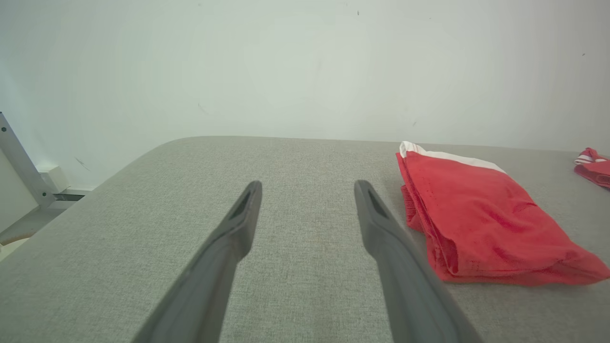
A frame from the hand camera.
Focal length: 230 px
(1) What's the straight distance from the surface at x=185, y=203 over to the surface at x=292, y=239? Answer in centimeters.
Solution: 15.2 cm.
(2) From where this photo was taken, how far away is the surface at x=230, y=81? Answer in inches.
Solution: 23.5 in.
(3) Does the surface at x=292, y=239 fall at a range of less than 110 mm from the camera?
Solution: Nope.
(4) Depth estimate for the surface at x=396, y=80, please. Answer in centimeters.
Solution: 57.8 cm.
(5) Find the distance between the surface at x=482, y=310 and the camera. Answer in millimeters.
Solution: 184 mm.
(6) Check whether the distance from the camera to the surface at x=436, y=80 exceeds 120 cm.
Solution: Nope.
